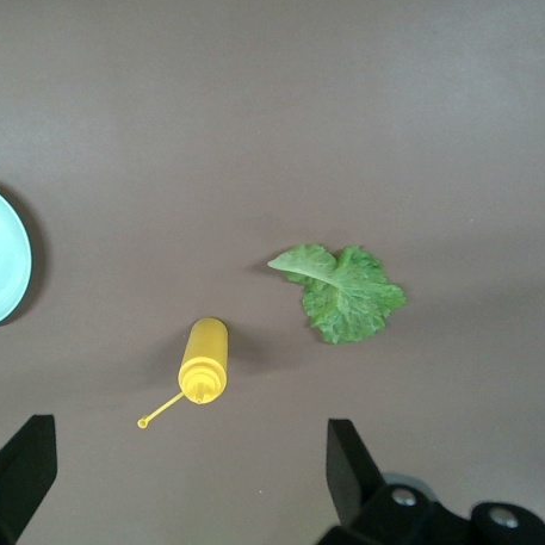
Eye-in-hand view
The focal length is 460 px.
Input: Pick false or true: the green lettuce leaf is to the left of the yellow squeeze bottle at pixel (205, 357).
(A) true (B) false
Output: (B) false
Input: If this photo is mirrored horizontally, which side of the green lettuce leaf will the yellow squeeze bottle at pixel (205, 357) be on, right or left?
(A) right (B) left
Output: (A) right
